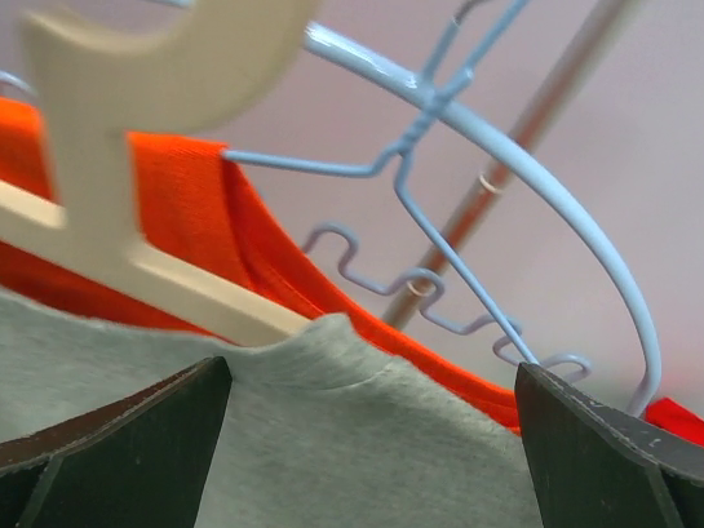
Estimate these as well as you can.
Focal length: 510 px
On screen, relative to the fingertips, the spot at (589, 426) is lower.
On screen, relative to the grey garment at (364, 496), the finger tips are higher.
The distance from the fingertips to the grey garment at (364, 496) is 5.3 centimetres.
